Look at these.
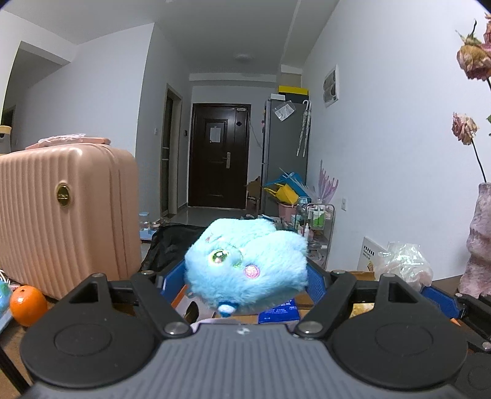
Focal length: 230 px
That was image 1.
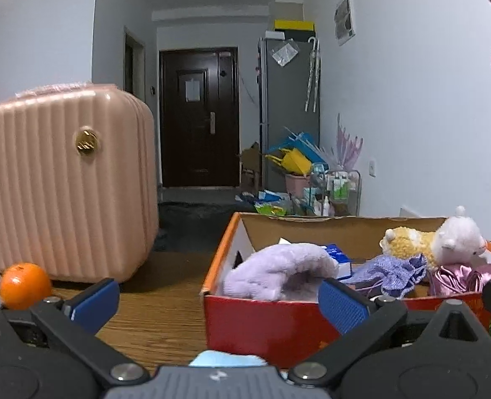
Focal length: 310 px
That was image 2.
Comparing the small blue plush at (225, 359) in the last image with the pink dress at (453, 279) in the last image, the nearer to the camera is the small blue plush.
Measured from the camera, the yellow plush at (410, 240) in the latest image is 1.1 feet away.
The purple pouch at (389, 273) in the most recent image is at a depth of 0.9 feet.
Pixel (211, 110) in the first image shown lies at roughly 14.2 feet from the camera.
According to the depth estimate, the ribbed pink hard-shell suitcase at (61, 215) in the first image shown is 0.7 feet from the camera.
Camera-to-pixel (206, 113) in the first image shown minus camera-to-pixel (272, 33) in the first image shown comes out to 6.5 feet.
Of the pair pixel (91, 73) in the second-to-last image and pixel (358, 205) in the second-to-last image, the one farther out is pixel (91, 73) in the second-to-last image.
